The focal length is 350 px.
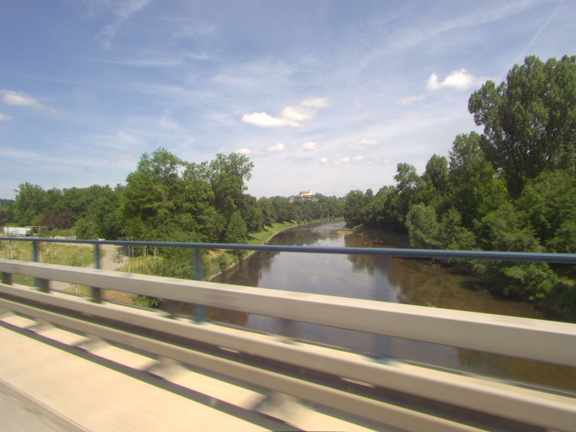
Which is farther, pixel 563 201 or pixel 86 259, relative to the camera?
pixel 86 259

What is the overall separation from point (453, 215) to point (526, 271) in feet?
88.5

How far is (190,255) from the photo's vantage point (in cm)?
5388

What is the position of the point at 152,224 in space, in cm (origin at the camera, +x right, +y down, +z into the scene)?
(-2625, 155, 6990)

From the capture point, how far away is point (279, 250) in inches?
146

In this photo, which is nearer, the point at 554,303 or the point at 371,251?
the point at 371,251

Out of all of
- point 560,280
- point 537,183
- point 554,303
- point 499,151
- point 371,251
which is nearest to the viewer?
point 371,251

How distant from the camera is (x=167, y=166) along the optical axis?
238ft

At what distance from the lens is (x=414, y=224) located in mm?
78510

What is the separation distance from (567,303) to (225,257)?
55.4m

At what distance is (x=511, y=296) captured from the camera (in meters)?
46.9

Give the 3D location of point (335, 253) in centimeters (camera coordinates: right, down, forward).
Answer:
(45, 34, 331)

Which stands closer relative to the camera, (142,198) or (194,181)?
(142,198)

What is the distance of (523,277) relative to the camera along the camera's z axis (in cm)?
3956

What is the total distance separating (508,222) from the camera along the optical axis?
4659 cm

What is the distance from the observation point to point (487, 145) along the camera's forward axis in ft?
212

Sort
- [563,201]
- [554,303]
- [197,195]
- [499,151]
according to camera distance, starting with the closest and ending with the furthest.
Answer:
[554,303] → [563,201] → [499,151] → [197,195]

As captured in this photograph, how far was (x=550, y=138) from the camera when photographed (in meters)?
56.8

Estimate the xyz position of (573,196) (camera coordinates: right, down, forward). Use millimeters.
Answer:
(36155, -2343, 43134)

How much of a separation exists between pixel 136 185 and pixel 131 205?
3730 mm

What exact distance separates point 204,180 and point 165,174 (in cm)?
768

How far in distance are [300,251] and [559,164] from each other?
237ft

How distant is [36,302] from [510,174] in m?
74.7
